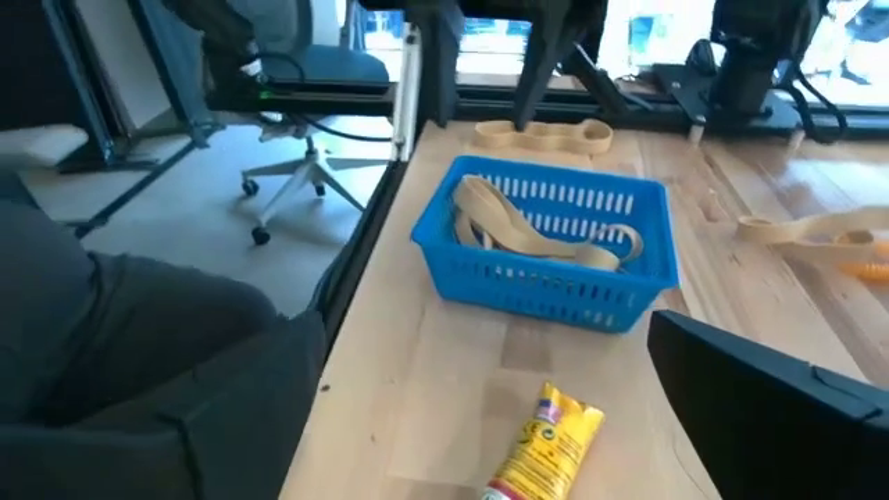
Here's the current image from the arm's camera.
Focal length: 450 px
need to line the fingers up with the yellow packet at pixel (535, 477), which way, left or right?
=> right
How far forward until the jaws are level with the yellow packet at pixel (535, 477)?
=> 51 millimeters
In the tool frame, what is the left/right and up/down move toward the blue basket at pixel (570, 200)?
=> 77 millimeters right, then 30 millimeters down
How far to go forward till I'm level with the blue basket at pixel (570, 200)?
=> 237 millimeters
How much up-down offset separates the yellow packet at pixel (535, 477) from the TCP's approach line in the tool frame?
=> 104 millimeters down
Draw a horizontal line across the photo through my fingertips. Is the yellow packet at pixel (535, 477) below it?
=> yes
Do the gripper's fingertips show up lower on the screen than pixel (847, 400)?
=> no
